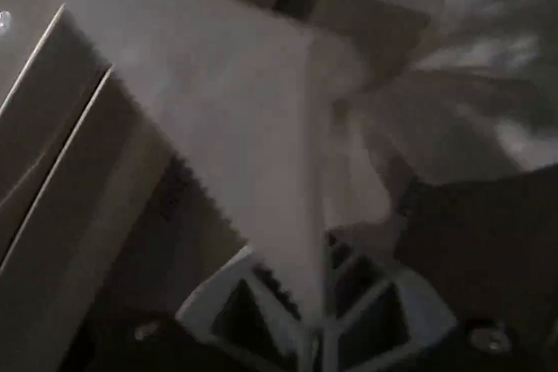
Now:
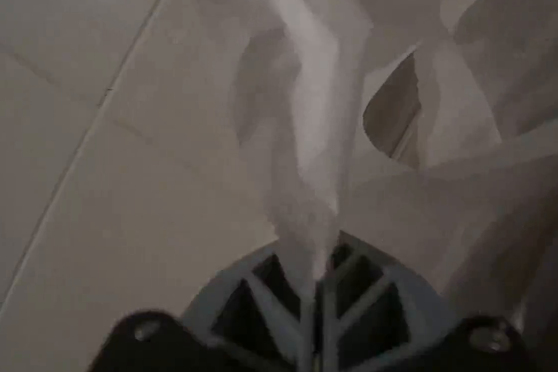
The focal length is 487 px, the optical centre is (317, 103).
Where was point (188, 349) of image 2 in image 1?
on the gripper
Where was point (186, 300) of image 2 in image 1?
out of view
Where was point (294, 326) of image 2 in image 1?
on the gripper
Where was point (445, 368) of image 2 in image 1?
on the gripper
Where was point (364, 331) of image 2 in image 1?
on the gripper
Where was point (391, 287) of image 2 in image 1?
on the gripper
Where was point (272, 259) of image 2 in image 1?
on the gripper
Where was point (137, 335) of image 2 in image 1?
on the gripper
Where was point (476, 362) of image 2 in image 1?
on the gripper
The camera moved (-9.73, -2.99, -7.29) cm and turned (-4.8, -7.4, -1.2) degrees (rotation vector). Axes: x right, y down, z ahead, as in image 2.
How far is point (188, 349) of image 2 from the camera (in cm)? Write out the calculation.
In image 1: it moves with the camera, so can't triangulate
Depth ≈ 7.3 cm
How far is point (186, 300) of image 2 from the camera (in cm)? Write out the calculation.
In image 1: out of view, so can't triangulate
Depth ≈ 24.9 cm
